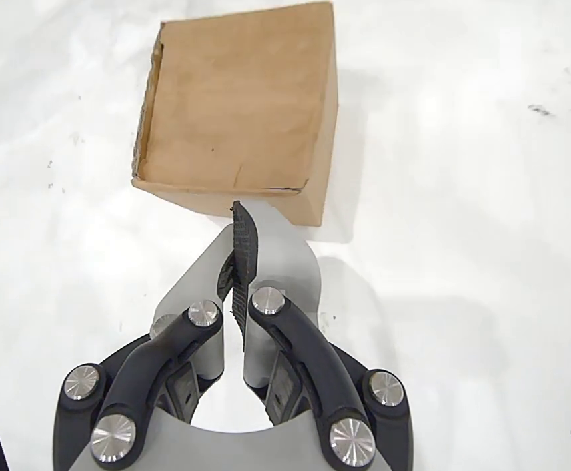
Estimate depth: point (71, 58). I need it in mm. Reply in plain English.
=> The z-distance from the camera to point (71, 58) is 271 mm.
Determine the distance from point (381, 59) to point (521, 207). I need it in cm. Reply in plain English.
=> A straight line from point (381, 59) to point (521, 207) would be 11.6 cm long.
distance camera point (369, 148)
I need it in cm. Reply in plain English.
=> Measured from the camera, point (369, 148) is 19.3 cm away.
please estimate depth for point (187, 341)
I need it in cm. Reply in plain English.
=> Point (187, 341) has a depth from the camera of 7.3 cm.
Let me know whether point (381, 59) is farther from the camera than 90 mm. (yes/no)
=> yes
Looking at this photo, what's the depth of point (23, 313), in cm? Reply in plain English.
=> In this image, the depth of point (23, 313) is roughly 24.5 cm.
